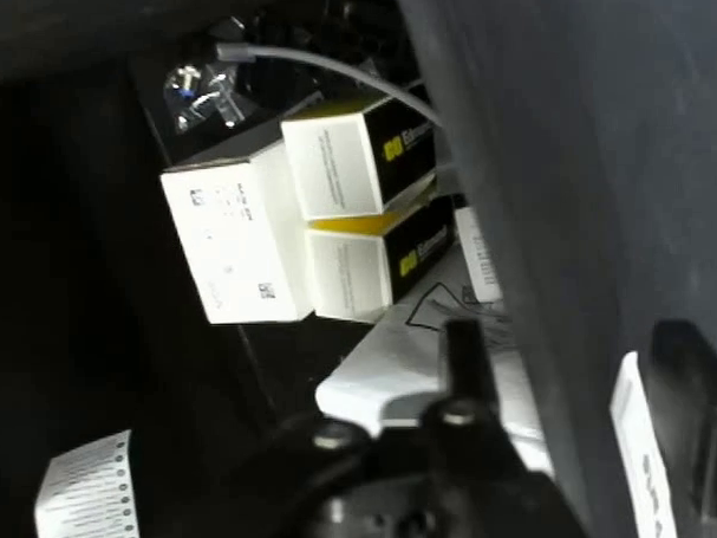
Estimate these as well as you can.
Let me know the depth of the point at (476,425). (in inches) 4.9 inches
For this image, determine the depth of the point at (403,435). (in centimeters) 12.6 centimeters
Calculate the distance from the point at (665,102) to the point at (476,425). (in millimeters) 138 millimeters
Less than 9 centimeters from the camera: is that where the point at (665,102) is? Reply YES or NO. NO
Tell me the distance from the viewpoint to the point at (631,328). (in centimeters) 19.1 centimeters
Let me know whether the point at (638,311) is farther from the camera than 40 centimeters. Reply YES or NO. NO
